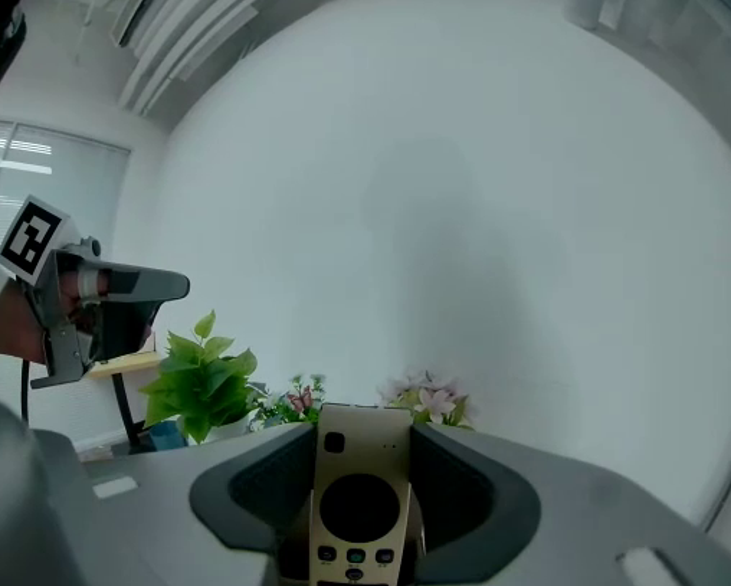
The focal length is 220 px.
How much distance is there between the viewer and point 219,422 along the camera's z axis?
10.62 inches

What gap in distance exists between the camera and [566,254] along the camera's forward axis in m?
0.31

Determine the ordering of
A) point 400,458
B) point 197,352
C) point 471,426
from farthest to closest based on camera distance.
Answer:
point 471,426 > point 197,352 > point 400,458

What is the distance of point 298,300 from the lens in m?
0.54

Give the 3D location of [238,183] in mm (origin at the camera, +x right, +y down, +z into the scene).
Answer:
(-463, -411, 705)

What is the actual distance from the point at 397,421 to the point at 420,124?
0.58 metres

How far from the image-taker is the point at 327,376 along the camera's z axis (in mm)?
491

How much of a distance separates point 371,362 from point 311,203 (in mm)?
425

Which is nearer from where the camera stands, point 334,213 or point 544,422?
point 544,422

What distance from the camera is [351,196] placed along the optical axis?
1.638 ft

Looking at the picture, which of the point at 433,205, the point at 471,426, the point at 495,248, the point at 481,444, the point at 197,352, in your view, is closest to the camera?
the point at 481,444

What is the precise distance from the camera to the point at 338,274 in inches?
19.69

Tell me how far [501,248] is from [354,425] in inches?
15.85

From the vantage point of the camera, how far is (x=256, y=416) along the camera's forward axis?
0.33 meters

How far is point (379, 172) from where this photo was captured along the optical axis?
47.4cm

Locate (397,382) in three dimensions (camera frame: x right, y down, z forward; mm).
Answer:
(57, 156, 358)

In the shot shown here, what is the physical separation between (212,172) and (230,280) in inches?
22.24

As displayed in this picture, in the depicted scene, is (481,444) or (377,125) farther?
(377,125)

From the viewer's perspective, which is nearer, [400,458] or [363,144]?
[400,458]

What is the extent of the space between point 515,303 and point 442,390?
20.8cm

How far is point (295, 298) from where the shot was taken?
1.798ft

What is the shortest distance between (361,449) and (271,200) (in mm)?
698

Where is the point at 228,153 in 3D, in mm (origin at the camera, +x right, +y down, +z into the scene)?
(-575, -605, 767)
